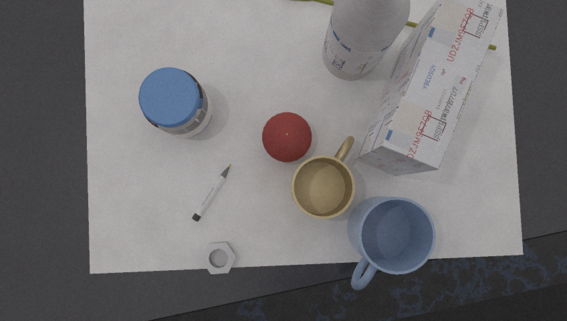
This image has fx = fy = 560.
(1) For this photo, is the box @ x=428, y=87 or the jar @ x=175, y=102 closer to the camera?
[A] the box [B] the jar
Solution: A
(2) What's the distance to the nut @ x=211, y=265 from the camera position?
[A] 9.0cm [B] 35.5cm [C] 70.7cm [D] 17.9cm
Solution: C
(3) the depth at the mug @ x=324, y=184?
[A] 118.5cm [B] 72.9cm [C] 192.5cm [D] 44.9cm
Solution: B
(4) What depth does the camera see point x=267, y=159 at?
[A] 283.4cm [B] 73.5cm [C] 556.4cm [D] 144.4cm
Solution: B
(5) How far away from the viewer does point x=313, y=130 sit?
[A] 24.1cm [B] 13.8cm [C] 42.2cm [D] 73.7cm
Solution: D
